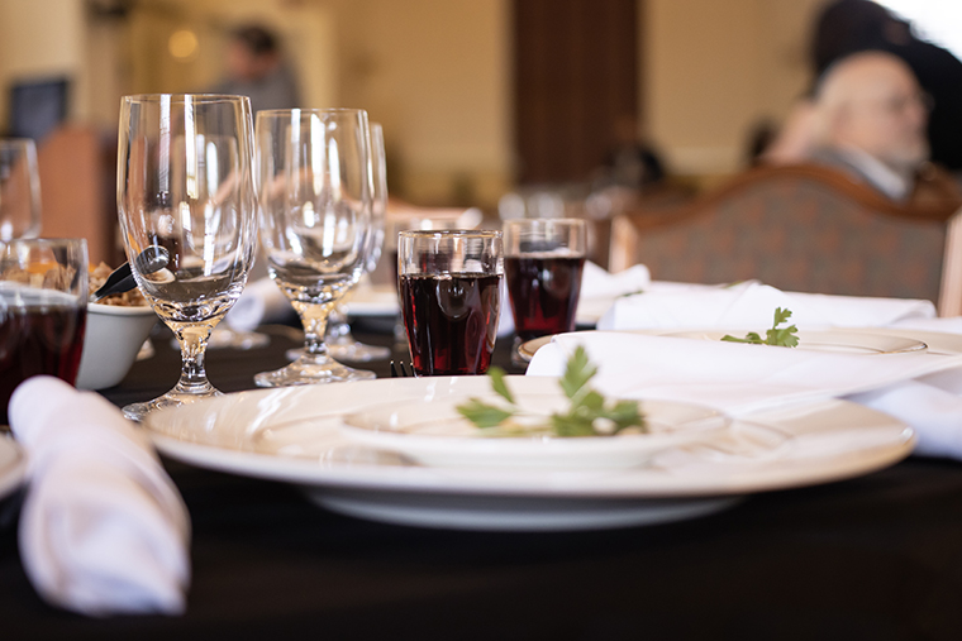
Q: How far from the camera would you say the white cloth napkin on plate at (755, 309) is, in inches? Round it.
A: 37in
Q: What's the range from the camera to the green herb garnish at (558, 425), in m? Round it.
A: 0.59m
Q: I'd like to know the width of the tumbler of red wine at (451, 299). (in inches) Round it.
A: 2in
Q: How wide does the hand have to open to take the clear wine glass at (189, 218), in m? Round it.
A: 0.07m
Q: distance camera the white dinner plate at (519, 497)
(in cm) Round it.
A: 57cm
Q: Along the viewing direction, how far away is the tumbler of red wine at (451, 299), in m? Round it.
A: 0.85m
